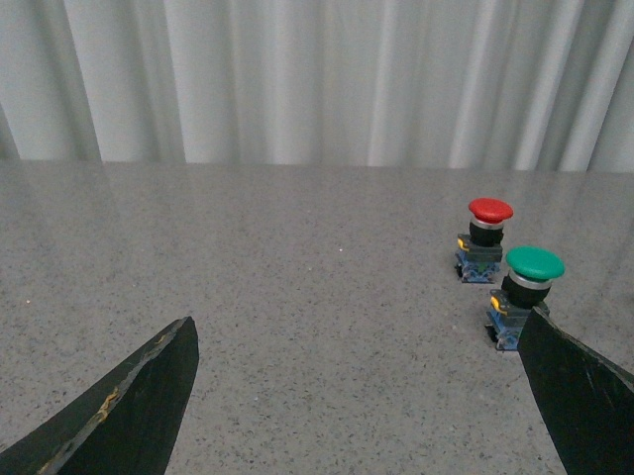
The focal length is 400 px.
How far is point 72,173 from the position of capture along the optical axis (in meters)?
0.628

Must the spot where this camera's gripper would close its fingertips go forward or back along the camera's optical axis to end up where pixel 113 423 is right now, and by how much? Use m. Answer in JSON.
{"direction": "back", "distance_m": 0.037}

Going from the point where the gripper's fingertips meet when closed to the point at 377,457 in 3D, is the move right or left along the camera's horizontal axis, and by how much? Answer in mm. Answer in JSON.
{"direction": "right", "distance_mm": 25}

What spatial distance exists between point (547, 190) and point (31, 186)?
77.5cm

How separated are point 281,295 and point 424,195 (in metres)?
0.309

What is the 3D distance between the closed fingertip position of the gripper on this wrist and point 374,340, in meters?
0.218

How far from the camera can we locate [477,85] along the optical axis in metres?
0.611

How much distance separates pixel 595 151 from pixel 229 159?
0.630 metres

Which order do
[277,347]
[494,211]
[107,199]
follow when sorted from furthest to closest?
1. [107,199]
2. [494,211]
3. [277,347]

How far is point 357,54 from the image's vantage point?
60.4 centimetres

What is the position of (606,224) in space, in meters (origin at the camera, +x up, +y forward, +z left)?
(0.025, 0.500, -0.371)

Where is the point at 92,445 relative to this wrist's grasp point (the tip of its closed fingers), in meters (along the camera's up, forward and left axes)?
(-0.013, -0.041, 0.045)

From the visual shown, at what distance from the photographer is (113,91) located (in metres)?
0.629

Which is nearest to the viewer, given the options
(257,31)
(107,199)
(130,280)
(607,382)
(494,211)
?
(607,382)

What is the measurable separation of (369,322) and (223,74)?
48.7cm

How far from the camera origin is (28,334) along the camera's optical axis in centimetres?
30.9

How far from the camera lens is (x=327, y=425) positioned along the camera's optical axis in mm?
244

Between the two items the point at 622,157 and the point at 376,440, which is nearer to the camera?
the point at 376,440

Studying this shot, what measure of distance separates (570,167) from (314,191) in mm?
453

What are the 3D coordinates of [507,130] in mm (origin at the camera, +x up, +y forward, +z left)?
(191, 662, -322)

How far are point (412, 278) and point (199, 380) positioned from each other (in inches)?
8.53

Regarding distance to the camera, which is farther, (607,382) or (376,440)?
(376,440)

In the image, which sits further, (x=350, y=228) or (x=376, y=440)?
(x=350, y=228)

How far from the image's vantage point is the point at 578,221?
505 millimetres

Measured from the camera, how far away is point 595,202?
1.846ft

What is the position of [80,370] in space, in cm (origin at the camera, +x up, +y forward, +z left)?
(-9.0, 27.8, 16.8)

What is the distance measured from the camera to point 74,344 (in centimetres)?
30.0
